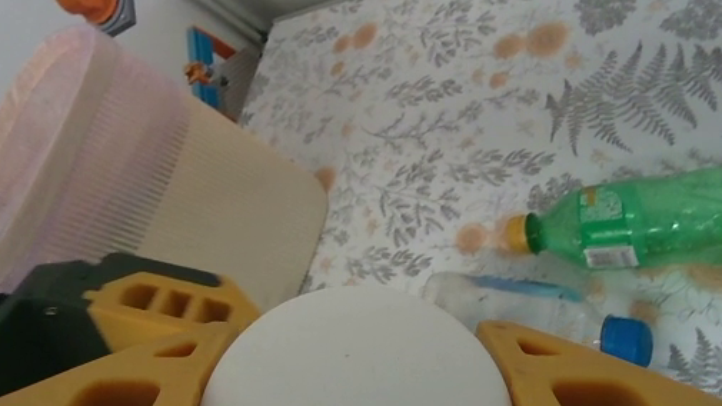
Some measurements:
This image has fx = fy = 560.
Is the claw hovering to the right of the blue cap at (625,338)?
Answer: no
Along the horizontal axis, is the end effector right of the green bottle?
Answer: no
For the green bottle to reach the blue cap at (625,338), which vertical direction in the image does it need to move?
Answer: down
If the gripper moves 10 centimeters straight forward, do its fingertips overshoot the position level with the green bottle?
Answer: no
